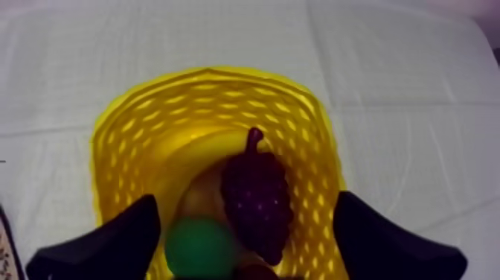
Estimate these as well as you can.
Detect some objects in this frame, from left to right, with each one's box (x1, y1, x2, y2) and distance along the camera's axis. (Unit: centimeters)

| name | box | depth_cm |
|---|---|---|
| yellow plastic basket | [91, 67, 347, 280] | 25.6 |
| yellow banana | [148, 129, 248, 232] | 25.8 |
| green ball | [164, 218, 237, 279] | 22.6 |
| purple grape bunch | [221, 128, 293, 266] | 24.7 |

